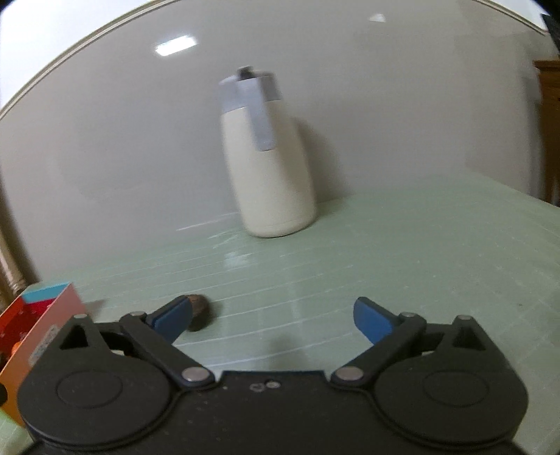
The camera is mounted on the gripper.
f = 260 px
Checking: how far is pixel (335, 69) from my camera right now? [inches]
Around 17.2 in.
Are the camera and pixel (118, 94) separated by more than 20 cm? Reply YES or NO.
YES.
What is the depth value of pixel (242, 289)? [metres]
Around 0.310 m.
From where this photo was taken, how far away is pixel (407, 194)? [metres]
Around 0.456 m.
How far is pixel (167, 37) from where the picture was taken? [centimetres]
Around 39.2 cm.
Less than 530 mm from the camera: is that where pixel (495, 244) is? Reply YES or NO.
YES.
